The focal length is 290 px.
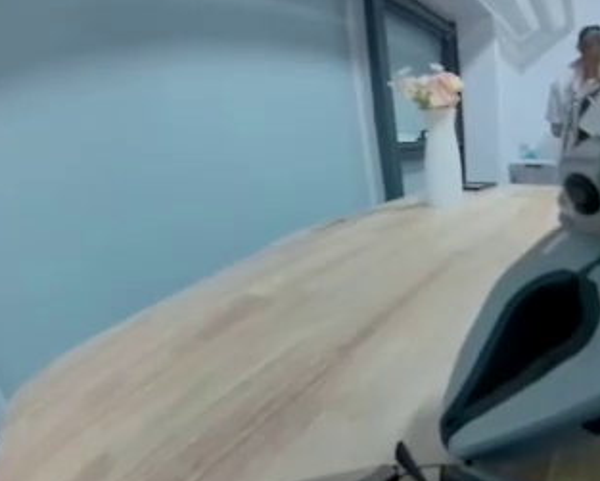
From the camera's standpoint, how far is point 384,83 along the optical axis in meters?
1.421

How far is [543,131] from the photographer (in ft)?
7.873

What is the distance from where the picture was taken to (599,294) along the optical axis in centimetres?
6.2

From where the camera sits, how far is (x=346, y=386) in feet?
0.589

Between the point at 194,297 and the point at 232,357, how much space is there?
23.2cm

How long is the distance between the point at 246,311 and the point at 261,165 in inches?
34.55

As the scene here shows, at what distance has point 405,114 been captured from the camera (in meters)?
1.728

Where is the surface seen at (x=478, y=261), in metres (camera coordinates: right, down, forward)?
(0.219, 0.017, 0.321)

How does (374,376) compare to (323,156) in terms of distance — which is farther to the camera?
(323,156)

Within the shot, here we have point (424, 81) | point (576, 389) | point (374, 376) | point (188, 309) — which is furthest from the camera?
point (424, 81)

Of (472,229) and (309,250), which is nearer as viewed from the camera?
(472,229)

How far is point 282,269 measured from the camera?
0.481 metres

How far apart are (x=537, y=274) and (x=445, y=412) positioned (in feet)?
0.250

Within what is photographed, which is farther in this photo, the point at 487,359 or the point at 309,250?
the point at 309,250

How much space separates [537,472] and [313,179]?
1286 mm

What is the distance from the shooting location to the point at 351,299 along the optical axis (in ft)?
1.002

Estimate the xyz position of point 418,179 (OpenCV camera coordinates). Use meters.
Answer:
(0.745, -0.437, 1.860)

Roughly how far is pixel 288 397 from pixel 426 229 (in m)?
0.429

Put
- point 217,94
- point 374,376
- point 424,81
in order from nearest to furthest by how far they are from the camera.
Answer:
point 374,376
point 424,81
point 217,94

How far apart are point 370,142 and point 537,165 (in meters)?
1.806

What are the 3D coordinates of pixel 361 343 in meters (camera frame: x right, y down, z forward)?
(0.046, 0.082, 0.221)

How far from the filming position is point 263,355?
24.9 cm

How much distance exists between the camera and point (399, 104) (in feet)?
5.524
